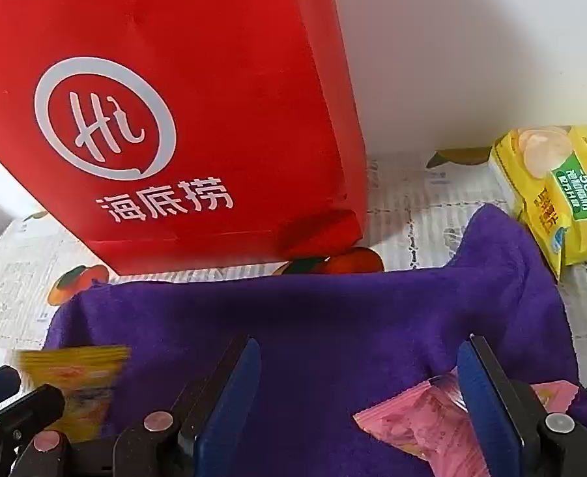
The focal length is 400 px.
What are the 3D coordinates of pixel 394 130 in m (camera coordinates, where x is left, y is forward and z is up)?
(-0.082, 0.318, 0.090)

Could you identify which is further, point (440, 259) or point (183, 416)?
point (440, 259)

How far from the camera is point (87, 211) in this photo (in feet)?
0.831

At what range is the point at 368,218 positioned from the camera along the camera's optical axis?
0.300 metres

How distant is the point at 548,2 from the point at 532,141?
0.355ft

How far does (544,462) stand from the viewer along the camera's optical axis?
5.5cm

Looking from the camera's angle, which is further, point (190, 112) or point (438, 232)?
point (438, 232)

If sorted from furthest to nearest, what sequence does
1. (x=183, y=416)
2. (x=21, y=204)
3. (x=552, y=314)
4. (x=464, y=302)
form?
(x=21, y=204), (x=464, y=302), (x=552, y=314), (x=183, y=416)

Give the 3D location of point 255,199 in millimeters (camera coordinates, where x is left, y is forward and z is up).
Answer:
(22, 226, 22)

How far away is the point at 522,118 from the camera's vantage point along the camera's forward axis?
11.32 inches

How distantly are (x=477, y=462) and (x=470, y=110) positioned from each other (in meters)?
0.264

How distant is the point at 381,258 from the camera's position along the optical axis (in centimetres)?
27.6

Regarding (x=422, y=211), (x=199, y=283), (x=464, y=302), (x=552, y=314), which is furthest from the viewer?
(x=422, y=211)

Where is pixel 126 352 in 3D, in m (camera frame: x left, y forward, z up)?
(0.105, 0.226, -0.068)

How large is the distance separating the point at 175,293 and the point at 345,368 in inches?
4.73

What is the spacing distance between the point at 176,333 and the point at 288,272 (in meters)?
0.089

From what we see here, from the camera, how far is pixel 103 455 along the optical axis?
0.235 feet

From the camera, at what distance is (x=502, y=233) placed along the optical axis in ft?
0.679

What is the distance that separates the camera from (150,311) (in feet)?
0.865

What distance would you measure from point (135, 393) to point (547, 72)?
15.32 inches

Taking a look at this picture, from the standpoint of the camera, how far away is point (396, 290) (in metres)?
0.217

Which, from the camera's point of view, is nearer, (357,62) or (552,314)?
(552,314)

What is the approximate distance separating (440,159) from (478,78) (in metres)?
0.077
